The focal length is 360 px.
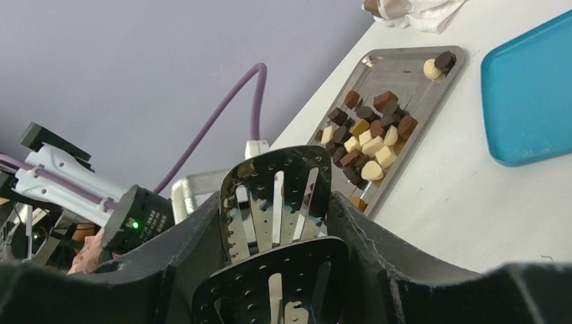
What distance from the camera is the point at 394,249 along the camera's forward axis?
0.281 ft

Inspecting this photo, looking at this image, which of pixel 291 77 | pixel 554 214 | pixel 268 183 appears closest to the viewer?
pixel 268 183

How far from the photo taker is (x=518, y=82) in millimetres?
440

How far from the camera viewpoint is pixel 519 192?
1.241 feet

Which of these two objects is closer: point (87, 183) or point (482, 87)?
point (87, 183)

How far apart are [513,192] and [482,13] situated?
313 mm

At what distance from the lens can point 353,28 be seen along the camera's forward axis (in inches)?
32.83

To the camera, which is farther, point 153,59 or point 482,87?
point 153,59

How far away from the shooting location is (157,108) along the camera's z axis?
0.819 meters

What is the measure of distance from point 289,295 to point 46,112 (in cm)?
86.0

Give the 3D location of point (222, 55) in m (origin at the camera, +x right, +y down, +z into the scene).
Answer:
(-0.140, -0.235, 0.795)

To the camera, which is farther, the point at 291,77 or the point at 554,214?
the point at 291,77

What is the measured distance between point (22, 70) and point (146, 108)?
246mm

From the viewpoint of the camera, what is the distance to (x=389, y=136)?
0.548 meters

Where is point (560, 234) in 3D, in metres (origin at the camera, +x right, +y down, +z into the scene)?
(0.251, 0.067, 0.332)

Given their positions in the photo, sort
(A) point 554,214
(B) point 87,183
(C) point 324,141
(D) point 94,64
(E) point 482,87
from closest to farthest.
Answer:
(A) point 554,214 → (B) point 87,183 → (E) point 482,87 → (C) point 324,141 → (D) point 94,64

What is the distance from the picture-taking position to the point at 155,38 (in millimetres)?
745

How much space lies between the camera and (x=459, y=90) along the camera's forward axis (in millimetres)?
511

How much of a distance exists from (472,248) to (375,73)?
1.316ft

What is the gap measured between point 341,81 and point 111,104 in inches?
20.00

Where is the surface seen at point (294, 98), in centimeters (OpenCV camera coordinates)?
(2.1, -15.6, 88.8)

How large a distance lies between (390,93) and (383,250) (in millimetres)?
558

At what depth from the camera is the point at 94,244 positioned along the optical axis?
1018mm
